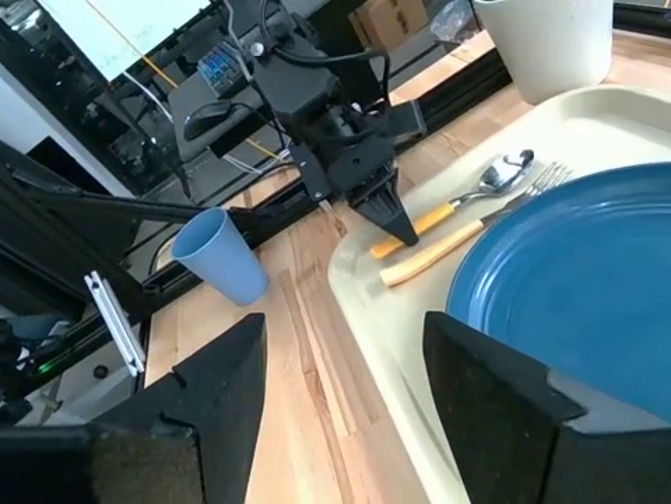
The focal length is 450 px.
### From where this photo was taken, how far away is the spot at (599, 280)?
About 13.6 inches.

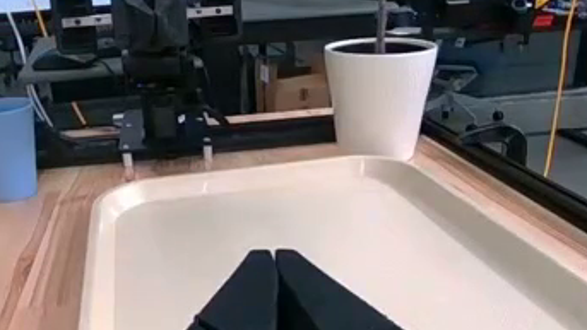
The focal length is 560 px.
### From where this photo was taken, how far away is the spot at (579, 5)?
About 106.2 inches.

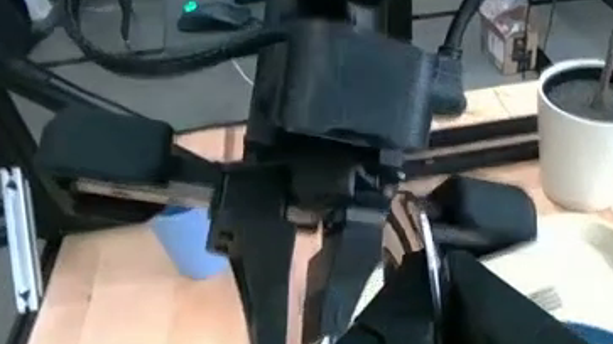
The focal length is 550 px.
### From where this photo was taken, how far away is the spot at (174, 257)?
About 23.3 inches.

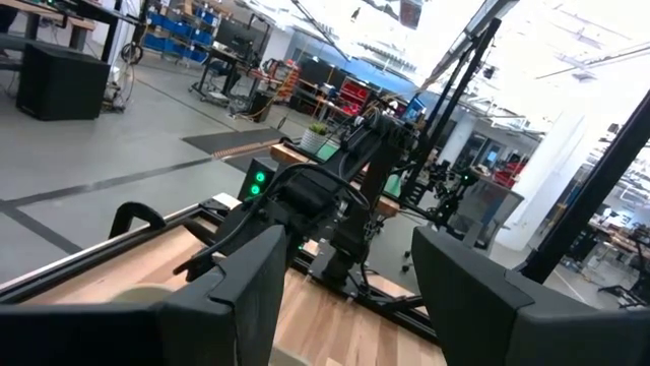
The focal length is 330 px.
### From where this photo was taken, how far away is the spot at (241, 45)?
About 218.7 inches.

